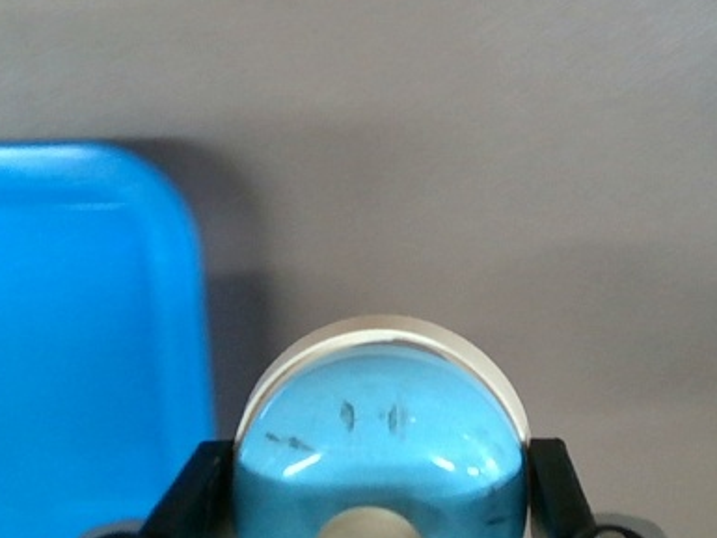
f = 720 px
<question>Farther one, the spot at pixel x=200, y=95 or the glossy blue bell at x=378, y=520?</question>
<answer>the spot at pixel x=200, y=95</answer>
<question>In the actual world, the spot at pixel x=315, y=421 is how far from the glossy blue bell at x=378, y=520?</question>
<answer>roughly 2.1 cm</answer>
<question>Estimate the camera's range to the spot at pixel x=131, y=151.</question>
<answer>roughly 26.1 cm</answer>
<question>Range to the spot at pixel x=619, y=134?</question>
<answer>roughly 24.2 cm</answer>
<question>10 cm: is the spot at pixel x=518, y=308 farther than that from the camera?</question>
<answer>yes</answer>
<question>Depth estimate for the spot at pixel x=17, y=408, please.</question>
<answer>roughly 28.7 cm</answer>
